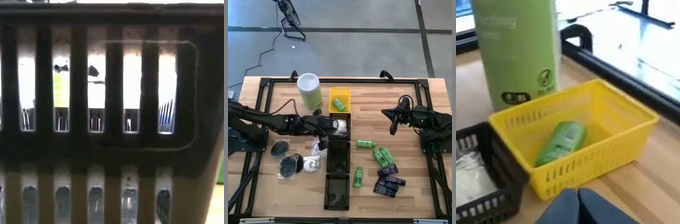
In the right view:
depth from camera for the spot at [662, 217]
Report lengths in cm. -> Looking through the camera, the spot at [662, 217] is about 31.8 centimeters away.
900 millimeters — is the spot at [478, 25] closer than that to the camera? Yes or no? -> Yes
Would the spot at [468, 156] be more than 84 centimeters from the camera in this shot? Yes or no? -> No
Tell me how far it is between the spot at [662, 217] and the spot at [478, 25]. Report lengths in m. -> Going straight from the spot at [662, 217] to the spot at [478, 25] covers 0.298 meters.
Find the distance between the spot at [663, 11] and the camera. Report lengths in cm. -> The distance between the lens and the spot at [663, 11] is 354.4 centimeters.
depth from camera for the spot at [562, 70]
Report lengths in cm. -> Measured from the camera, the spot at [562, 70] is 59.8 centimeters away.
